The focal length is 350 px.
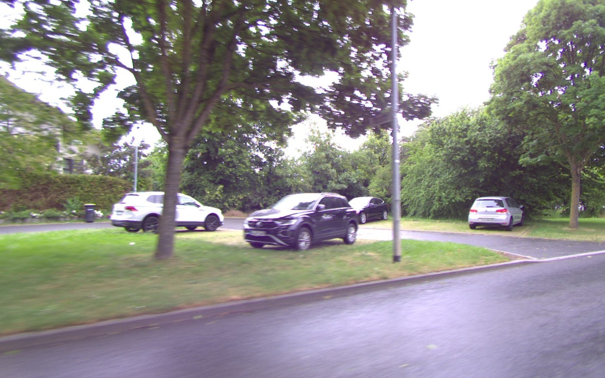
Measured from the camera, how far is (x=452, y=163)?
794 inches

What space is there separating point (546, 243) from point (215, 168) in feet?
81.1

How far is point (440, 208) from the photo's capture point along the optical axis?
2377 cm

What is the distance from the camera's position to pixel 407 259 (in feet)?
23.6

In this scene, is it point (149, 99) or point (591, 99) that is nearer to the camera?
point (149, 99)

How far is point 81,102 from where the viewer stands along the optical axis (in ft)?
29.5

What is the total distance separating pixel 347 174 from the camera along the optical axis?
3659cm

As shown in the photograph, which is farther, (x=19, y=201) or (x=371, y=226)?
(x=19, y=201)

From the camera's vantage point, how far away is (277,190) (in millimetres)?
32374

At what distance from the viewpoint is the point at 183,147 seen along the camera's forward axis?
7116mm

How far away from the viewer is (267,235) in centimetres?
861

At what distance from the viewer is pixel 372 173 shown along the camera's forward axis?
38.7 meters

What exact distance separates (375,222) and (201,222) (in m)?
9.57

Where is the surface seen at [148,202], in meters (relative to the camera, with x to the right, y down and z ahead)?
(-6.08, 0.51, 13.75)

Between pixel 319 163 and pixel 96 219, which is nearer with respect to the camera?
pixel 96 219

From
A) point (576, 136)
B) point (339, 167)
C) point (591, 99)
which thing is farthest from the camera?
point (339, 167)

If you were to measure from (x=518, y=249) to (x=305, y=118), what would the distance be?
7.22m

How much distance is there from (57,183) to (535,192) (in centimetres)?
2839

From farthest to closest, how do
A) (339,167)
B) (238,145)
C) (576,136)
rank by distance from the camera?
(339,167)
(238,145)
(576,136)

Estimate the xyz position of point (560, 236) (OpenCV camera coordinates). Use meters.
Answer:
(9.38, 1.68, 12.44)

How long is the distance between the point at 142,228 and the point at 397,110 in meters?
10.4

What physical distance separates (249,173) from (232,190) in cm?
225

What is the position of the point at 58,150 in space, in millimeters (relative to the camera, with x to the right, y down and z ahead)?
(-7364, -1128, 10587)
